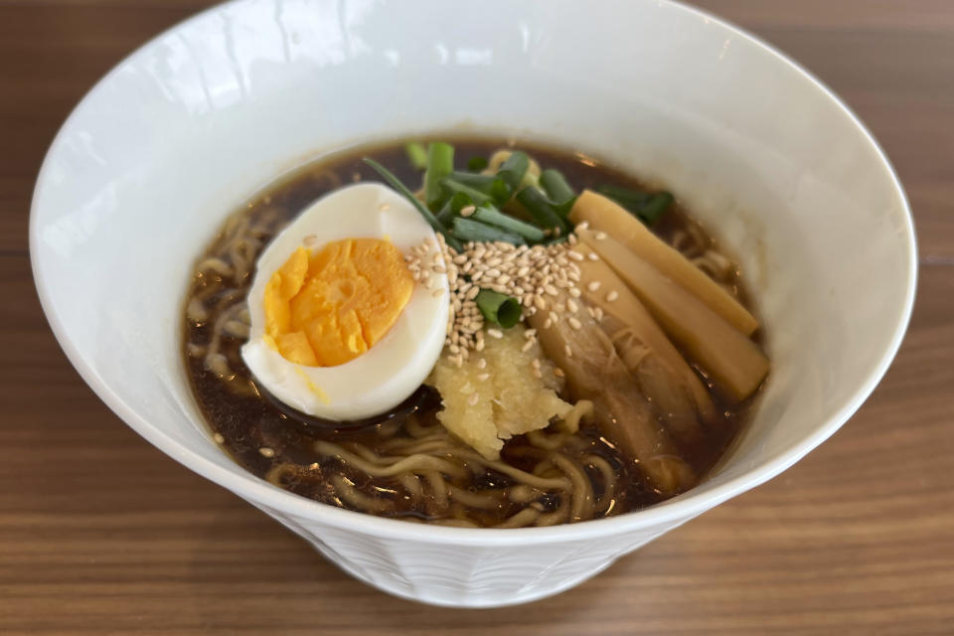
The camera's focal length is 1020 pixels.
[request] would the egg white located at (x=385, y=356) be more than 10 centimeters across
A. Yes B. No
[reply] B.
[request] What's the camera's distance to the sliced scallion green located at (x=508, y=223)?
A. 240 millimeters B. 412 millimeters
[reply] A.
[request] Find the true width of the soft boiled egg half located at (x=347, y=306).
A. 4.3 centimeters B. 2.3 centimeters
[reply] A.
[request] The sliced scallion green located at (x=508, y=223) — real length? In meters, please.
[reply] 0.018 meters.
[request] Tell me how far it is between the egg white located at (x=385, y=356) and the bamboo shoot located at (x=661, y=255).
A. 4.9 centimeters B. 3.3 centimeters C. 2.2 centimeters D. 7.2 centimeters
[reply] D.
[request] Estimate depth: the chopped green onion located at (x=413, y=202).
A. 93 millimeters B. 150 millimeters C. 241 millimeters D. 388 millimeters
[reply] C.
